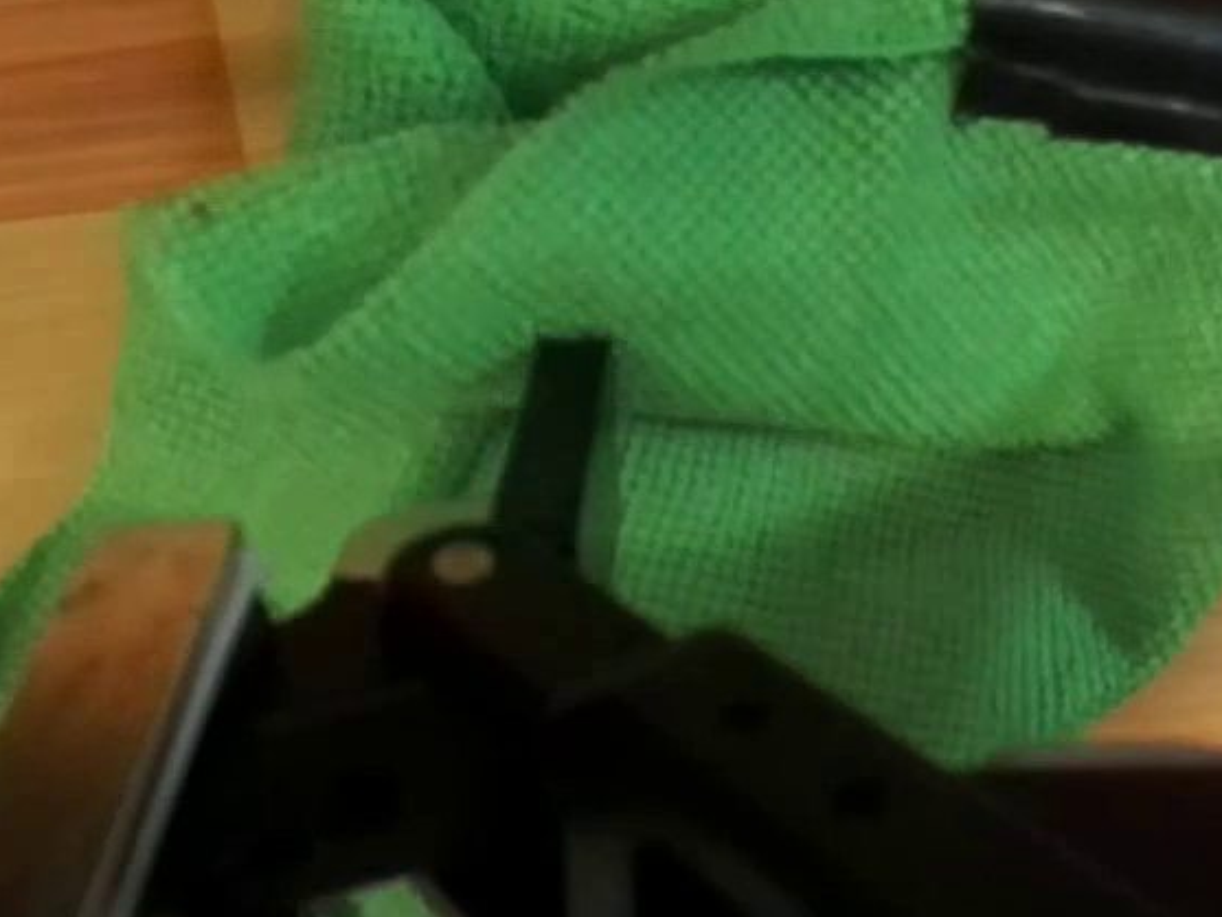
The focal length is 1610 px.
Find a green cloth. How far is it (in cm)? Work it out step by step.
Location: (1005, 343)
Edges: (312, 53), (1170, 652)
Size in the image = √((1170 − 312)² + (652 − 53)²) = 1046 px
Real size ≈ 12.0 cm
Depth = focal length × real size ÷ size in the image = 1610 × 12.0 ÷ 1046 = 18.5 cm
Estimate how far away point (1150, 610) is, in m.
0.188
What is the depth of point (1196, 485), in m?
0.188
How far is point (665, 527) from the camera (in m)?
0.179
